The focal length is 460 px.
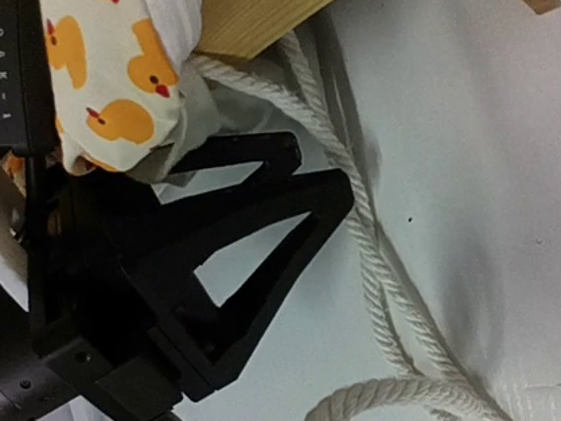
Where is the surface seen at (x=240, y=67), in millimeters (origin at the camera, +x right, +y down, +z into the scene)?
(-13, -45, 142)

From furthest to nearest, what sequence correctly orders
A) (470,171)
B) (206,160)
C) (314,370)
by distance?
(314,370)
(206,160)
(470,171)

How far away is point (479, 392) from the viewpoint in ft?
0.470

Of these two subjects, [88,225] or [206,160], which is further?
[206,160]

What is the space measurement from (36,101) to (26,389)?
91 millimetres

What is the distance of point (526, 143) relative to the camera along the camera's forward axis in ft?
0.414

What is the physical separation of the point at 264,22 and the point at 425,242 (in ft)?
0.302

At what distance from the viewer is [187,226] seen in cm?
12.3

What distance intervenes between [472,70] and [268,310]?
0.104m

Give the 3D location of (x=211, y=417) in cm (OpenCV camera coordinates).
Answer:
(-4.8, 14.0, 29.0)

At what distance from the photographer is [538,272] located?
0.126 meters

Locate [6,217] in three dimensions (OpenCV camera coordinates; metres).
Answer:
(-0.083, 0.001, 0.124)

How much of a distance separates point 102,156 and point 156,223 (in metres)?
0.025

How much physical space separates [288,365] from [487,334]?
11.0 cm

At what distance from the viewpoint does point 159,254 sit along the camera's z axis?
0.116 m

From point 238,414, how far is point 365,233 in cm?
15.9

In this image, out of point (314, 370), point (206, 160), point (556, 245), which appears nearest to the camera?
point (556, 245)

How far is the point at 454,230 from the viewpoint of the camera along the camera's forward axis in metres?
0.149

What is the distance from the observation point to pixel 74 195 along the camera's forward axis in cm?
14.2

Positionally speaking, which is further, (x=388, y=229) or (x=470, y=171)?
(x=388, y=229)

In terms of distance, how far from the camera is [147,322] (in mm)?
123

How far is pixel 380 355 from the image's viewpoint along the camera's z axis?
17.7 centimetres

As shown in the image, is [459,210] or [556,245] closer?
[556,245]
